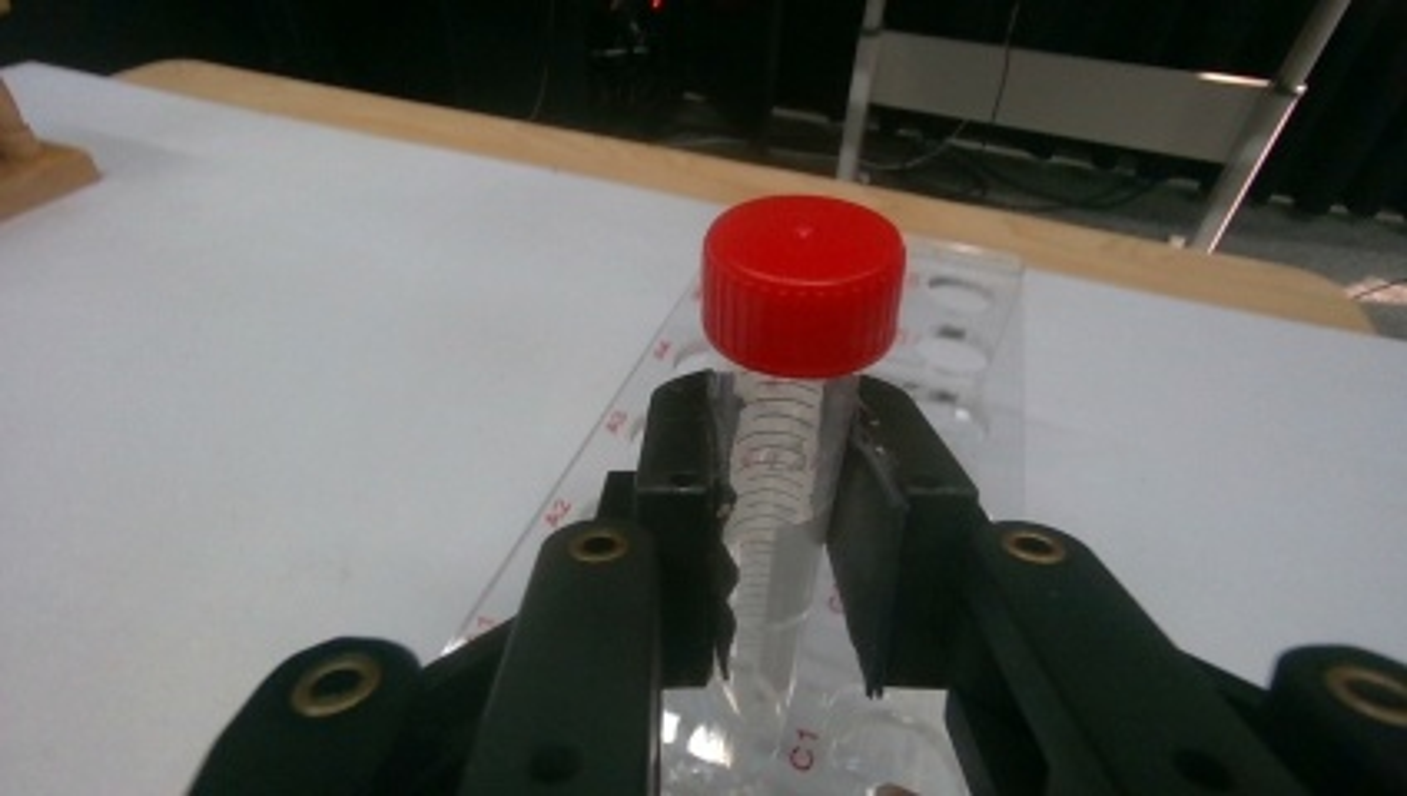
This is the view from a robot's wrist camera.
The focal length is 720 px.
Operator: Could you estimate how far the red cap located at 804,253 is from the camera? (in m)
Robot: 0.059 metres
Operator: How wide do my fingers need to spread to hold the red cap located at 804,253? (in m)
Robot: 0.016 metres
